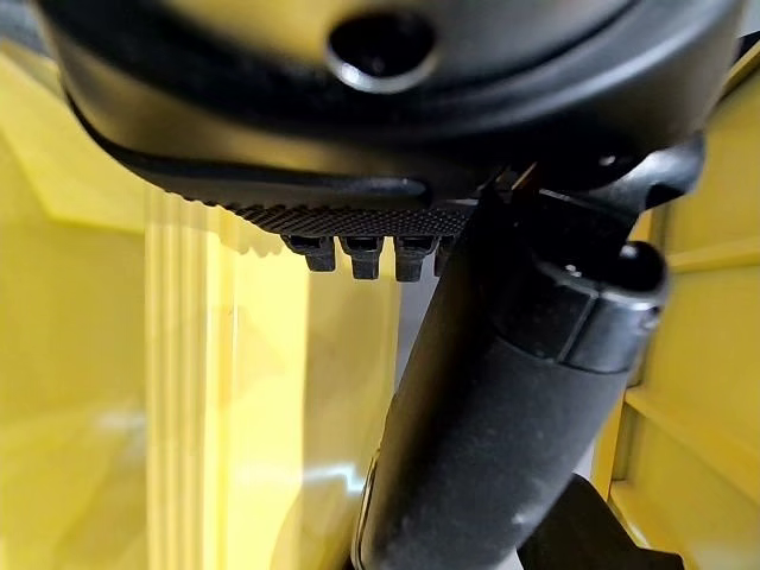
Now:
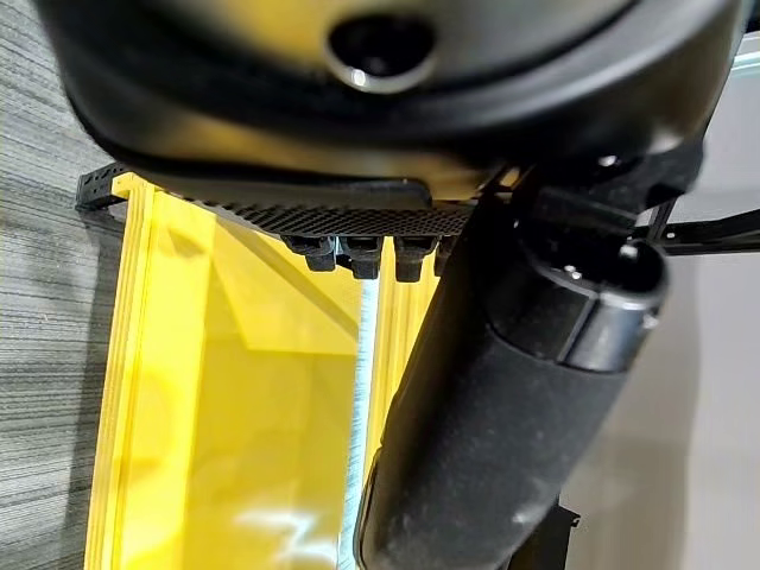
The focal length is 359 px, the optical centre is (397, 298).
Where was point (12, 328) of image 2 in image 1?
out of view
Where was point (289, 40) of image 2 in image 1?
on the gripper
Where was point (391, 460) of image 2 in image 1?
on the gripper
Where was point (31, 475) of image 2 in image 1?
out of view
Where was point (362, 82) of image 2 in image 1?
moved
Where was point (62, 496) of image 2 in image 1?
out of view
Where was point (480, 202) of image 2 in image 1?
on the gripper
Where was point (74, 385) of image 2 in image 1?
out of view
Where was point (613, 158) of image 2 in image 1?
on the gripper
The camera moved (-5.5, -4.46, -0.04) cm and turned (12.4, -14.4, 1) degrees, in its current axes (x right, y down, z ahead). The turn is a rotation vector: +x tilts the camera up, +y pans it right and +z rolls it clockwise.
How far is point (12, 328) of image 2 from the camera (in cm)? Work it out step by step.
Same point in image 1: out of view, so can't triangulate
Depth ≈ 46.7 cm
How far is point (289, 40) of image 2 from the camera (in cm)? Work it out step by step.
Same point in image 1: it moves with the camera, so can't triangulate
Depth ≈ 4.5 cm
